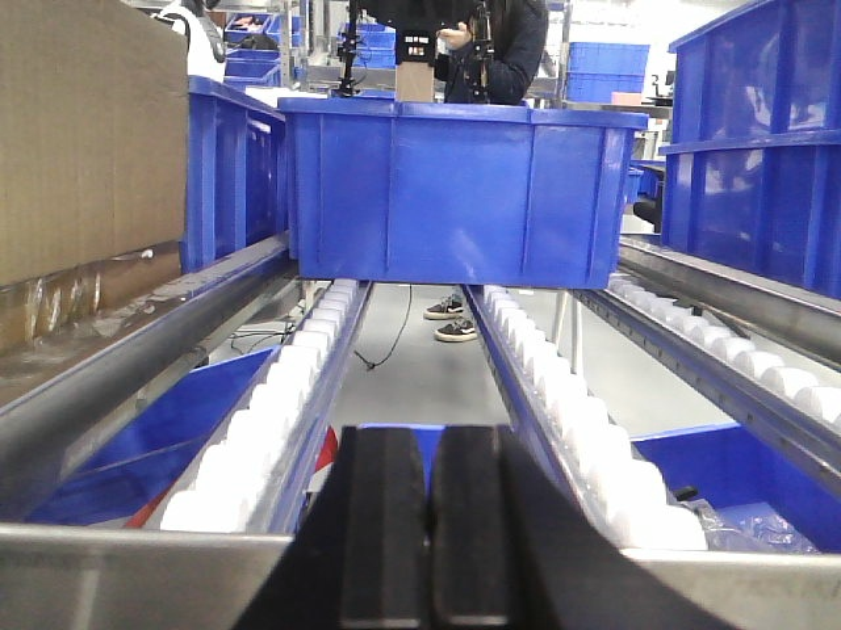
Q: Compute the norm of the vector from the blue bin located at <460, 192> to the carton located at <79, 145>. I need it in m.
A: ~0.360 meters
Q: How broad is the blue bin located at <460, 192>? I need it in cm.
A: Approximately 17.2 centimeters.
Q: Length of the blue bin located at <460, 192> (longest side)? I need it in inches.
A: Maybe 13.1 inches.
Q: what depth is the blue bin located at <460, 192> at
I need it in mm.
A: Somewhere near 628 millimeters.
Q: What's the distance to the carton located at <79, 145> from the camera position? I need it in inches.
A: Approximately 13.4 inches.
